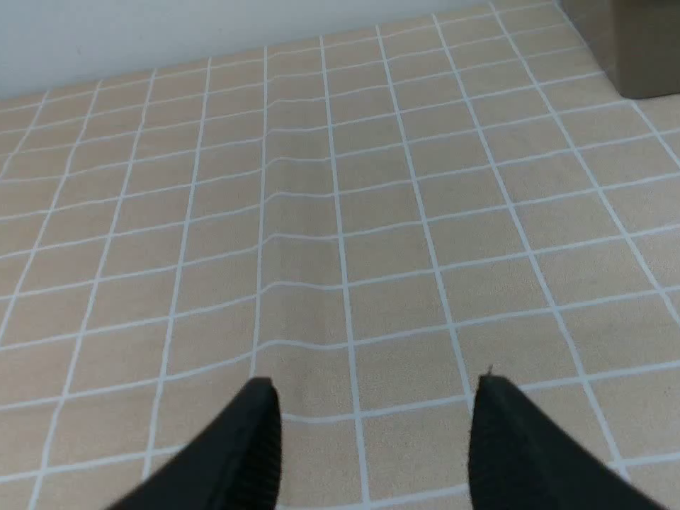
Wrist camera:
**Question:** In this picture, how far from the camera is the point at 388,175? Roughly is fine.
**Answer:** approx. 39 cm

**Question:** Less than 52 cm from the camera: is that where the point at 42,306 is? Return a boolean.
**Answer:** true

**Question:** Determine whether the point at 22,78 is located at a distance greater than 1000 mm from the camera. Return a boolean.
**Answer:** false

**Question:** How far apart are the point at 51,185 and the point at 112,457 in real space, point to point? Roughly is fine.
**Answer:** approx. 24 cm

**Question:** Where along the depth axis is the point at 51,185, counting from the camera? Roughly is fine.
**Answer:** approx. 44 cm

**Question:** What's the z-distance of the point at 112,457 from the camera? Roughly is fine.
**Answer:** approx. 27 cm

